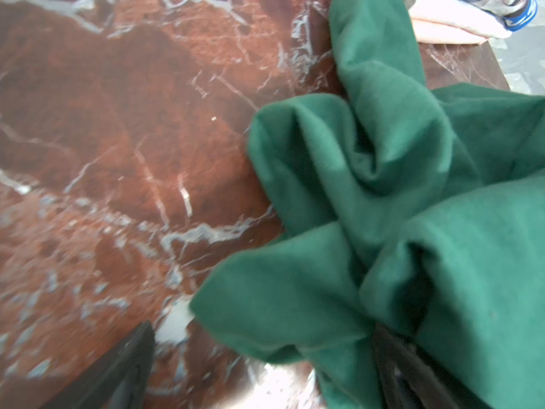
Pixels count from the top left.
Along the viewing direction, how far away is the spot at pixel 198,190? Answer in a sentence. It's about 11.8 centimetres away.
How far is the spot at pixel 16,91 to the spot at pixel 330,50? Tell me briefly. ~20.0 centimetres
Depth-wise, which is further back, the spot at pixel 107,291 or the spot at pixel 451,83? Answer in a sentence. I think the spot at pixel 451,83.
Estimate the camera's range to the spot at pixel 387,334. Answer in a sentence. It's about 8.6 centimetres away.
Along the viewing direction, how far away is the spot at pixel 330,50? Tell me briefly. 19.2 centimetres from the camera.
